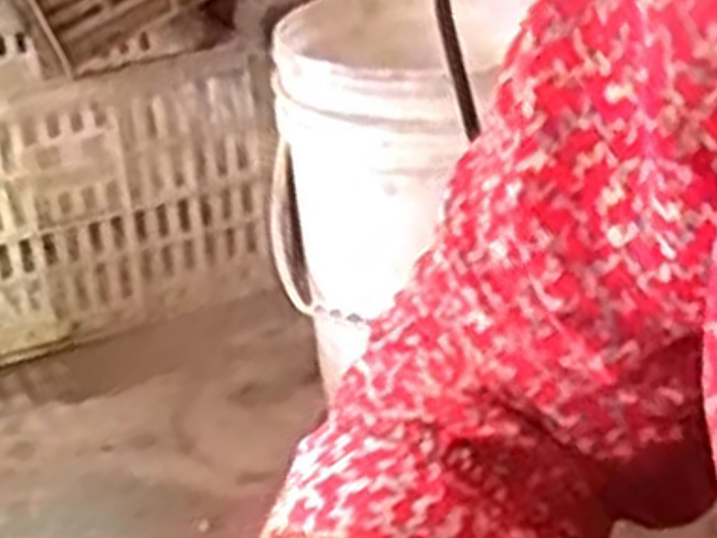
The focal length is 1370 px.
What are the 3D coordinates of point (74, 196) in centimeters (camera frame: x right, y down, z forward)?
(-30.7, -7.8, 147.2)

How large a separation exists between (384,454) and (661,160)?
116 millimetres

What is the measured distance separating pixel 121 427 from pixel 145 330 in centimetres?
16.6

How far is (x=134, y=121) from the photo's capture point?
4.885ft

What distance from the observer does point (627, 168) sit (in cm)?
29.0

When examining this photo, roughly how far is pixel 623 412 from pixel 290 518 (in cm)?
8.8

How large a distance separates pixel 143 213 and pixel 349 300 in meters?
0.379

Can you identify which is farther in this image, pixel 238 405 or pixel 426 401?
pixel 238 405

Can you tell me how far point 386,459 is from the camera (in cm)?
34.4

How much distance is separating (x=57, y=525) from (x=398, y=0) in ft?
1.980

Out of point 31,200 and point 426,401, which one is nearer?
point 426,401

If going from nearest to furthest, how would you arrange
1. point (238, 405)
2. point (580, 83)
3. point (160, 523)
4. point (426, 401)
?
point (580, 83) → point (426, 401) → point (160, 523) → point (238, 405)

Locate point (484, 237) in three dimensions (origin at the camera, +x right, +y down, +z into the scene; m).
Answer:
(0.031, -0.007, 0.335)

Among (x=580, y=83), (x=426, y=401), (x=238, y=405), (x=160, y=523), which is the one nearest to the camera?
(x=580, y=83)

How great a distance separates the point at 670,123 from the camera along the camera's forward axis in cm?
26.3

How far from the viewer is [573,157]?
0.973 ft

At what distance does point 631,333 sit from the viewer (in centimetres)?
30.8

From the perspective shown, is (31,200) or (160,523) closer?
(160,523)

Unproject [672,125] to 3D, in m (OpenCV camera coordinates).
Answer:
(0.059, -0.027, 0.263)

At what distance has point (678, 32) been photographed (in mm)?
252

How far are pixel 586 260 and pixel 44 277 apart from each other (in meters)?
1.325

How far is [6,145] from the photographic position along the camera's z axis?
144.0cm

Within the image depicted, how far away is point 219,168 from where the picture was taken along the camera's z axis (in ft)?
5.087
